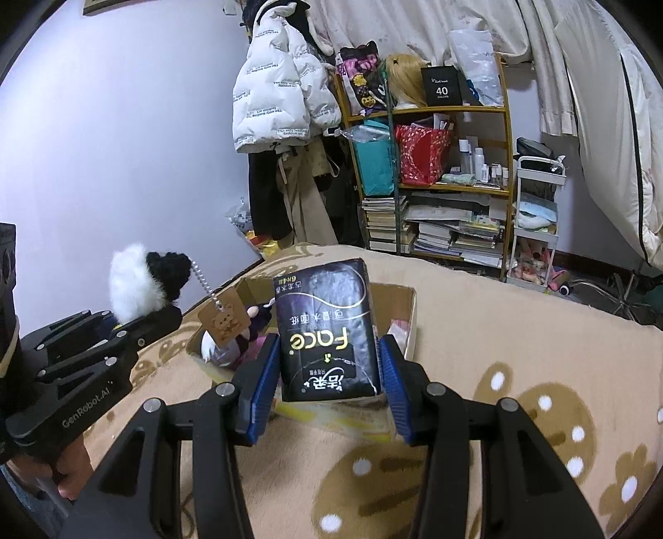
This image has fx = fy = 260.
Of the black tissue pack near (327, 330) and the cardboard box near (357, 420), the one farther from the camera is the cardboard box.
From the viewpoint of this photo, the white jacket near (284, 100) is 76.5 cm away.
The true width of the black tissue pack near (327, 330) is 4.3 cm.
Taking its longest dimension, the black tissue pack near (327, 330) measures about 6.2 cm.
